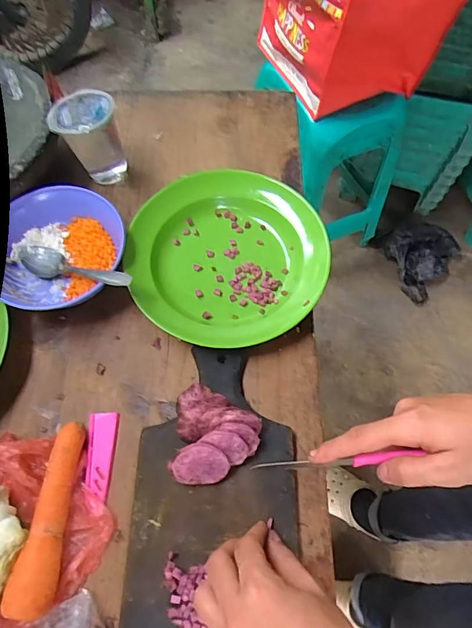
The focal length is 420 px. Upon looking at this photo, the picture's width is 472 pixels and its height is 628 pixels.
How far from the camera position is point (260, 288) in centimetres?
46.5

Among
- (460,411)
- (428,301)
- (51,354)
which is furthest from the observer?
(428,301)

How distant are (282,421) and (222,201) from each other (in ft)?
0.877

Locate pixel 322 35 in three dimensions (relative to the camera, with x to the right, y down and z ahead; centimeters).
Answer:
(17.7, -57.2, 86.7)

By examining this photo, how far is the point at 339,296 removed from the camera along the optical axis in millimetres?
1449

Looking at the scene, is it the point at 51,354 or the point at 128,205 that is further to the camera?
the point at 128,205

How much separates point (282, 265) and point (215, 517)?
10.43 inches

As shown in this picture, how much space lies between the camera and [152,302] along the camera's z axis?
42.8cm

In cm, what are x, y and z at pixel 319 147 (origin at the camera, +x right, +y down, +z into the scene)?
(21.2, -42.4, 107.2)

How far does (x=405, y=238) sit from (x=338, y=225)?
0.878ft

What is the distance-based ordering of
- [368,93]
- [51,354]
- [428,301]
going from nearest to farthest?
1. [51,354]
2. [368,93]
3. [428,301]

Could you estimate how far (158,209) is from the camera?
0.493m

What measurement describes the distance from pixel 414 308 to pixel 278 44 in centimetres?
91.4

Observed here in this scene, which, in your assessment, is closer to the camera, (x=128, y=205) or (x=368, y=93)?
(x=128, y=205)

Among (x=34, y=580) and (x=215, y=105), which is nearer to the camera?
(x=34, y=580)

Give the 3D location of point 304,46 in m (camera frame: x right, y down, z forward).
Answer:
(0.156, -0.605, 0.955)

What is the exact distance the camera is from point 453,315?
4.712 feet

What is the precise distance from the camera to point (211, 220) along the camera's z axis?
0.511m

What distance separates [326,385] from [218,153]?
91.1 centimetres

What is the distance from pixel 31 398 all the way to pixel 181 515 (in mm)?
191

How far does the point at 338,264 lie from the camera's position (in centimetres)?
154.6

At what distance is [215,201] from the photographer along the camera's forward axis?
20.06 inches

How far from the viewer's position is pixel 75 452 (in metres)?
0.381
